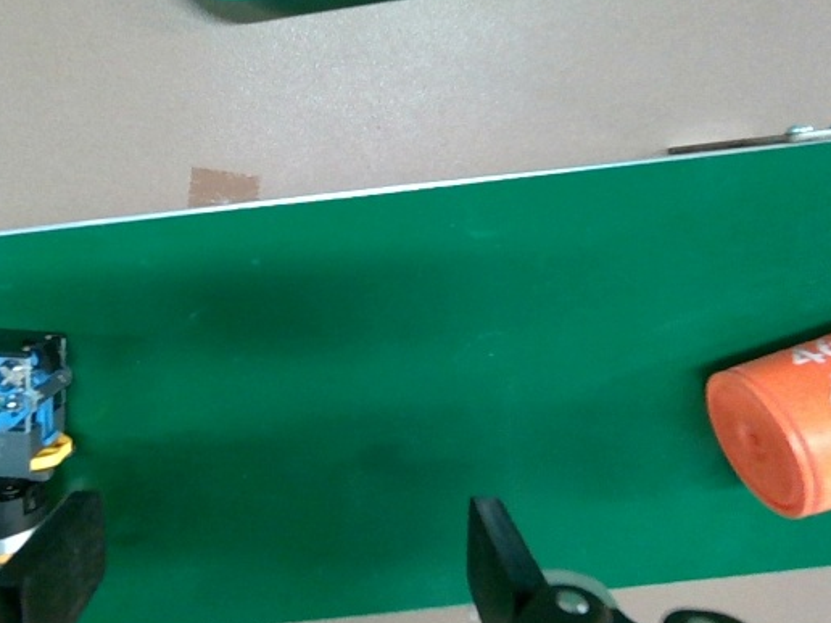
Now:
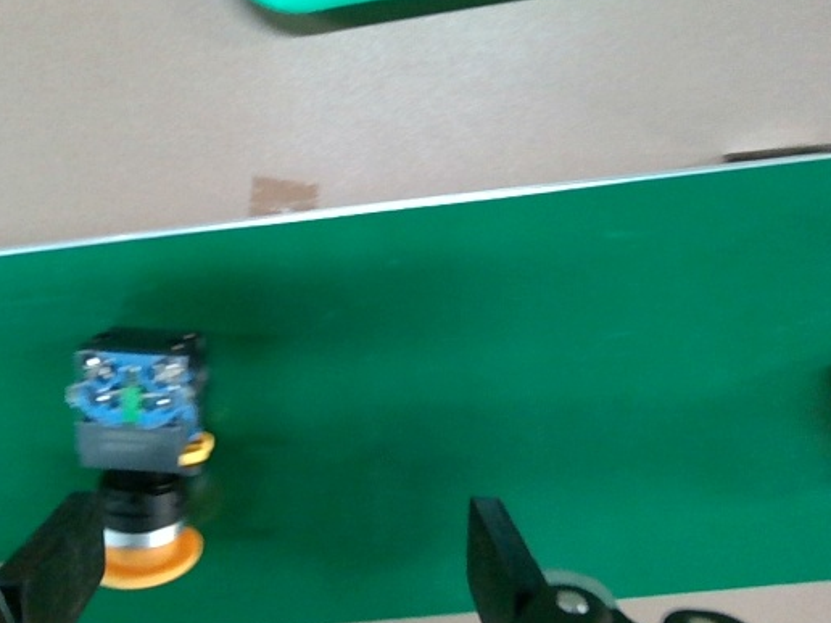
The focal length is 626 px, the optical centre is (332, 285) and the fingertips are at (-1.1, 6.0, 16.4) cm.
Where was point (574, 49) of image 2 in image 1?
[517, 40]
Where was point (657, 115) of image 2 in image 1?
[601, 108]
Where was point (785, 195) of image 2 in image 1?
[716, 187]
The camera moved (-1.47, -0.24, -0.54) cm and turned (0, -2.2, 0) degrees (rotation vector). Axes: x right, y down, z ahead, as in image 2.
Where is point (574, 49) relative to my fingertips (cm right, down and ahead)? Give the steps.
In image 1: (517, 40)
Lens distortion: small
Corrected for the turn = (517, 40) rotated by (0, 2.2, 0) degrees = (543, 37)
Disparity in x = 543 - 574 = -31 px
Pixels from centre = 543 - 332 = 211 px
Depth = (focal length · move right - pixels from centre · move ahead) / disparity = (626 · (-1.47) - 211 · (-0.54)) / (-31) = (-920.22 - (-113.94)) / (-31) = -806.28 / (-31) = 26.0 cm
Right of the camera = (x - centre x) · depth / focal length = (574 - 332) · 26.0 / 626 = 10.1 cm
Down from the camera = (y - centre y) · depth / focal length = (49 - 285) · 26.0 / 626 = -9.8 cm
Offset = (right, down, depth) - fingertips = (10.1, -9.8, 26.0) - (-1.1, 6.0, 16.4) = (11.2, -15.8, 9.6) cm
Between the fingers? no
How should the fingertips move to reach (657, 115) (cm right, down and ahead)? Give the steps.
In image 1: (601, 108)
Lens distortion: small, but the point shifts too little to triangulate reliably
Depth ≈ 26.0 cm
Right of the camera ≈ 13.7 cm
Down from the camera ≈ -7.2 cm
Offset = (right, down, depth) - fingertips = (13.7, -7.2, 26.0) - (-1.1, 6.0, 16.4) = (14.8, -13.2, 9.6) cm
Between the fingers? no
